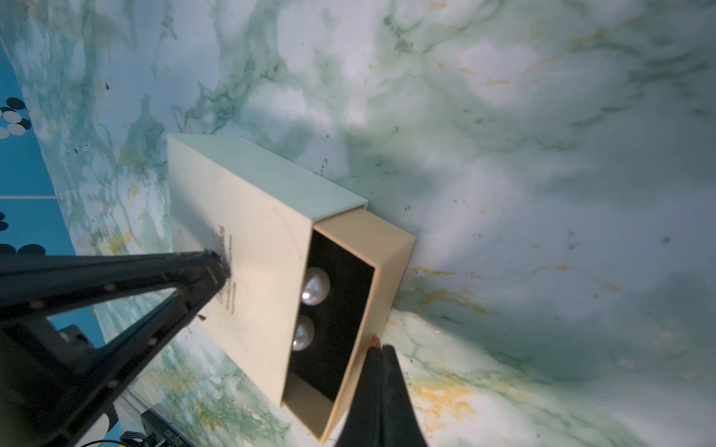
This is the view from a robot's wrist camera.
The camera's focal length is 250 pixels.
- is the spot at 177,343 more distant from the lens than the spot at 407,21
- yep
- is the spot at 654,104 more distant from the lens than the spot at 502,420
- nope
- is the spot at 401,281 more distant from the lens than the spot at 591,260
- yep
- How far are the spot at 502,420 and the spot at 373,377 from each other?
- roughly 0.065m
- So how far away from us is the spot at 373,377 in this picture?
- roughly 0.076m
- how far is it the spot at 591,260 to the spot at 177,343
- roughly 0.346m
